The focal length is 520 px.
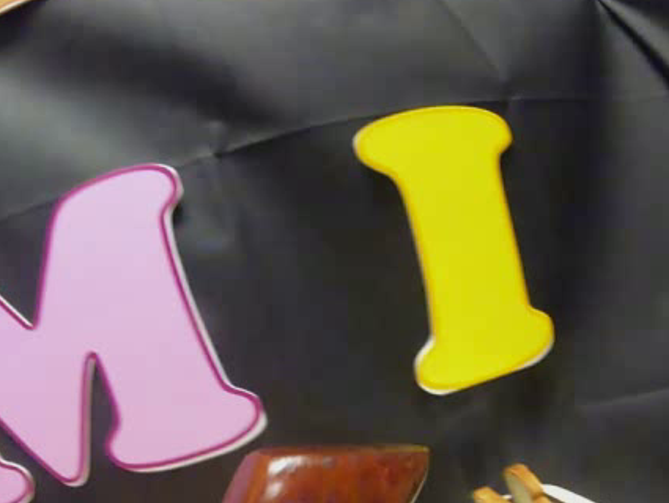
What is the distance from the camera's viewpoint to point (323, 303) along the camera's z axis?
463 millimetres

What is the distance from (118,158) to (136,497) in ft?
1.267

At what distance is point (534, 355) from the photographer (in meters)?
0.491

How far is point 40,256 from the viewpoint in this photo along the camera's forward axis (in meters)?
0.429

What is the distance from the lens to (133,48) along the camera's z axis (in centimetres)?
51.3

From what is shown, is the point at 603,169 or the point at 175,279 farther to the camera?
the point at 603,169

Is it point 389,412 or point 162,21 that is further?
point 162,21

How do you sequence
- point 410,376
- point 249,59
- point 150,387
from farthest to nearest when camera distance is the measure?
point 249,59, point 410,376, point 150,387

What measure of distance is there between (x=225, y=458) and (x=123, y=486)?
10.8 centimetres

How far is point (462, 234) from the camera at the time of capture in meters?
0.495

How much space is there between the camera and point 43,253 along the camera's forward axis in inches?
16.91

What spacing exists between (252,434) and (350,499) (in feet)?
1.340

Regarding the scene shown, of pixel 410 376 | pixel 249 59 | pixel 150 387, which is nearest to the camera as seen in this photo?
pixel 150 387

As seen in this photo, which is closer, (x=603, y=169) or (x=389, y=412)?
(x=389, y=412)

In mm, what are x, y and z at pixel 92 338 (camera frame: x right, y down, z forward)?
(-221, 83, 416)

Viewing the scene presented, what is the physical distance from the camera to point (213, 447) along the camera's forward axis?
41.7 cm

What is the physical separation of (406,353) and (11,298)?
1.273ft

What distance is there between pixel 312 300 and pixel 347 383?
93mm

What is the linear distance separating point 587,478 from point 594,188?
14.45 inches

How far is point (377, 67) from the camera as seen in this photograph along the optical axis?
20.86 inches

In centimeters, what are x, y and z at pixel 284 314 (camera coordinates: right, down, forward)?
(-4.6, 6.5, 45.4)

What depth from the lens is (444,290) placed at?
48.3 centimetres

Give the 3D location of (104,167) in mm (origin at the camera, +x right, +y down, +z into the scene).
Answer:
(-221, -106, 466)
